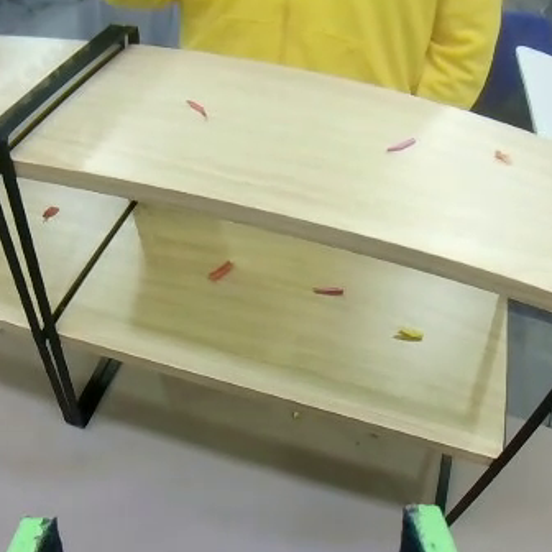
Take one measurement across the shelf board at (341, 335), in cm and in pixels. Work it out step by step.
Physical size ≈ 39.4 cm
Endpoints: (96, 266), (505, 382)
Size in pixels = sqrt((505 - 96)^2 + (382 - 266)^2) = 425 px
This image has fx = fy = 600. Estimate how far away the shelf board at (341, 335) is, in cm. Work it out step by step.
Distance = focal length * physical size / size in pixels = 600 * 39.4 / 425 = 55.6 cm
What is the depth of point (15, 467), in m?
0.605
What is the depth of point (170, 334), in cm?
51.0
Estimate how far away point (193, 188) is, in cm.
34.7
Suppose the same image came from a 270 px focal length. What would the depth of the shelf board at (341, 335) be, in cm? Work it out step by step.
Distance = focal length * physical size / size in pixels = 270 * 39.4 / 425 = 25.0 cm
